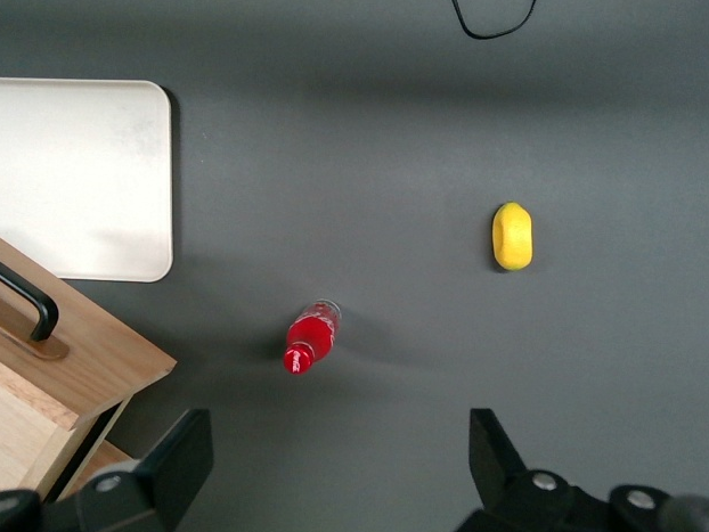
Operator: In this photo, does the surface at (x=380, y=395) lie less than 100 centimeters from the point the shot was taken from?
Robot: yep
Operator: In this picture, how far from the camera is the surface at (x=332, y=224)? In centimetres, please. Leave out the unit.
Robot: 60
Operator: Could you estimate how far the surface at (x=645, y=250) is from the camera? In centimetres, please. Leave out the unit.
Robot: 57
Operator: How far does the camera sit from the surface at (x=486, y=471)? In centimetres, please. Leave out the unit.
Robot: 12
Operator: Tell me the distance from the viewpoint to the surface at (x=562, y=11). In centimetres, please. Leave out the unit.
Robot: 55
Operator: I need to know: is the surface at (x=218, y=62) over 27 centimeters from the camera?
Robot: yep
